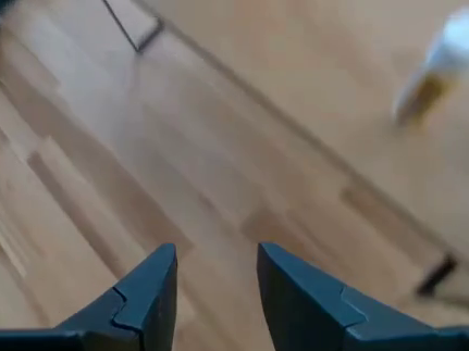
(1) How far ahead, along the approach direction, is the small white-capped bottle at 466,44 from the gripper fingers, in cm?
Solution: Roughly 4.9 cm.
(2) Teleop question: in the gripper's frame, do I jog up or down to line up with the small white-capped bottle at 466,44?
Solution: Up.
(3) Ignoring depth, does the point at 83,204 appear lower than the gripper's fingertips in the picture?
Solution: No.
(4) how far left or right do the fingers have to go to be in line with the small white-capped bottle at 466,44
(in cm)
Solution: 9.4 cm to the right.
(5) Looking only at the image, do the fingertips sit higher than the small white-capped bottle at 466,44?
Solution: No.
